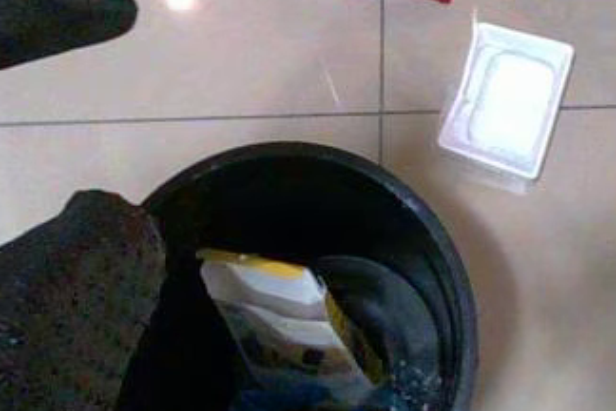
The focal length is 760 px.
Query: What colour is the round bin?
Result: The round bin is black.
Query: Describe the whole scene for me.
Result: A round bin with a crumpled-looking packet inside stands on a pale tiled floor. A small plastic tray lies on the tiles beside it. Dark, rough-looking gripper fingers show at the left side of the photo.
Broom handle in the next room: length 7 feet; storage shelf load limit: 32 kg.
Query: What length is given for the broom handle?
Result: The broom handle's length is given as 7 feet.
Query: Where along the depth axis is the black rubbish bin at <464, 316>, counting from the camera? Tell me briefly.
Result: Around 0.464 metres.
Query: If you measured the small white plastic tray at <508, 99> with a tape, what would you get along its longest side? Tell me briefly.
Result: Estimated 0.143 metres.
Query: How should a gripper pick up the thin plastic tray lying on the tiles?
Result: Gently, by its rim.
